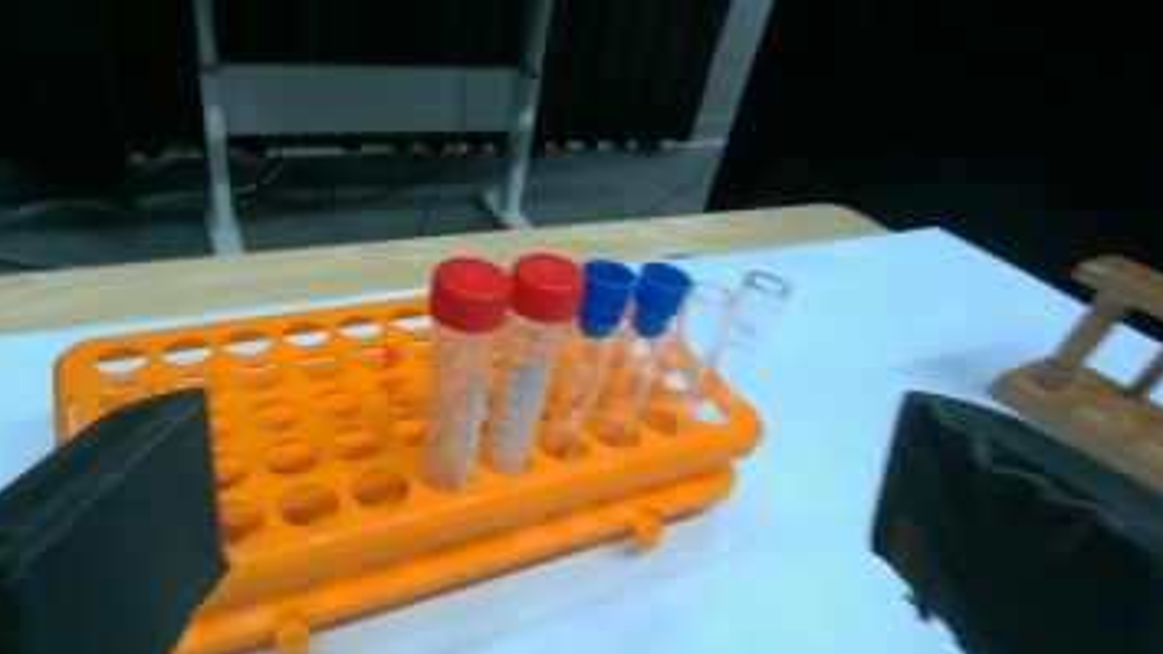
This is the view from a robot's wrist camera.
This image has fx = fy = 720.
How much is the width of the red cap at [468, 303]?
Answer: 0.8 inches
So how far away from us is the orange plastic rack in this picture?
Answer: 8.3 inches
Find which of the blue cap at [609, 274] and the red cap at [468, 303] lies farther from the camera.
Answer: the blue cap
